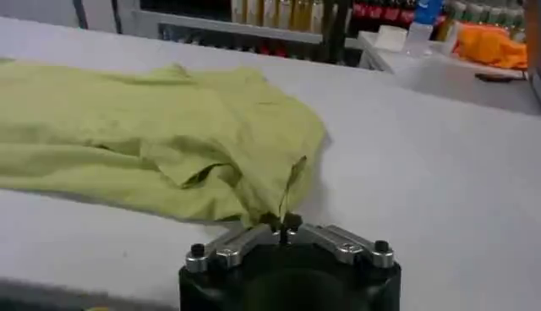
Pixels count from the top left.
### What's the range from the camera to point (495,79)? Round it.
approximately 63 cm

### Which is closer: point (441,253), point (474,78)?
point (441,253)

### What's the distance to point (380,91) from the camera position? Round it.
approximately 49 cm

